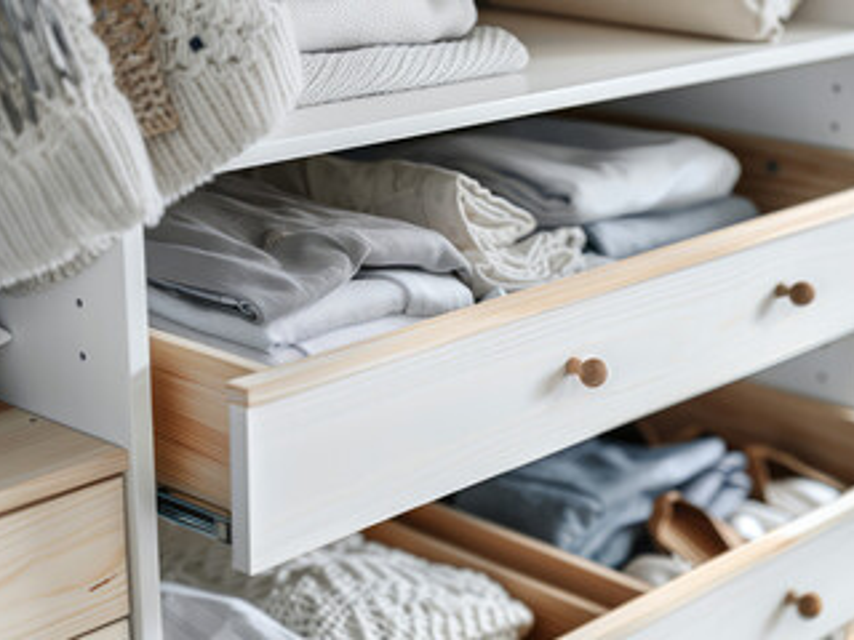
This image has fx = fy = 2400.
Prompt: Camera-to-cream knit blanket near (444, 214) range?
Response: 232 centimetres

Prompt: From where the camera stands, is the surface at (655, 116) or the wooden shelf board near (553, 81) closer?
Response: The wooden shelf board near (553, 81)

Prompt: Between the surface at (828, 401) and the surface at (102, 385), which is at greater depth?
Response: The surface at (828, 401)

